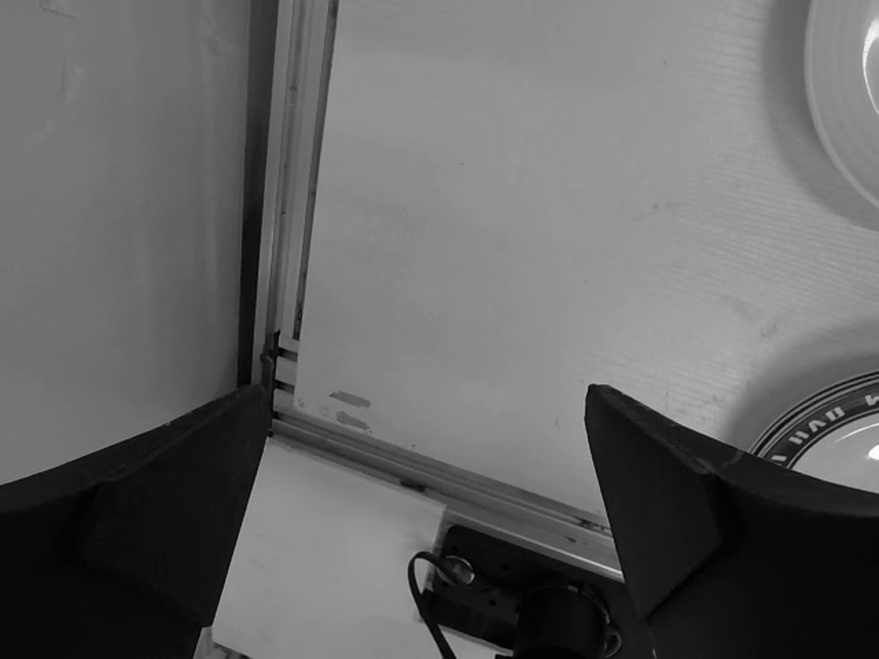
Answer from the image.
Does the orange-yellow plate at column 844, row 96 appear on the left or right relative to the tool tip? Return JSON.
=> {"result": "right"}
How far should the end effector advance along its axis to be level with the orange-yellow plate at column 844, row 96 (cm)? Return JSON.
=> {"result_cm": 15.5}
